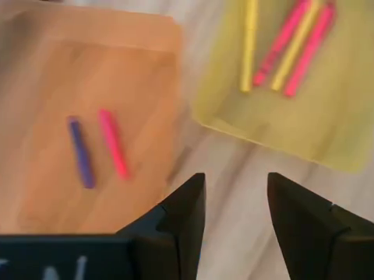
How far must I push the gripper forward so the fingertips line up with the pink marker near (112, 143)? Round it. Use a full sentence.
To be level with the pink marker near (112, 143), the gripper must still advance 18 cm.

How far is the pink marker near (112, 143) laterally from where the fingertips are? Round it. Use a full sentence.
For the fingers to line up with the pink marker near (112, 143), the hand should shift 13 cm to the left.

